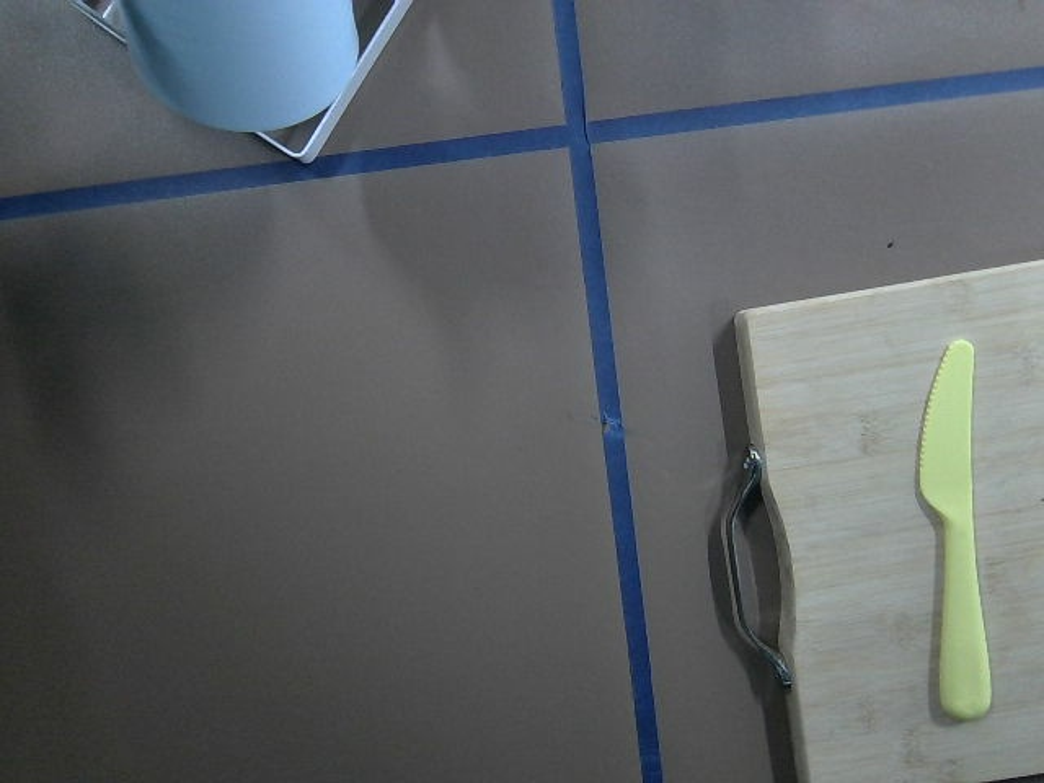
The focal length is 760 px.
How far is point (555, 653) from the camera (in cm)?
35.9
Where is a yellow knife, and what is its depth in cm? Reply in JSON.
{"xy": [943, 473], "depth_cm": 33.6}
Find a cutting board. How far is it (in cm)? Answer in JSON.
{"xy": [839, 367], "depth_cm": 33.5}
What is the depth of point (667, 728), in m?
0.361
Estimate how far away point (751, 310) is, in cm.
33.6
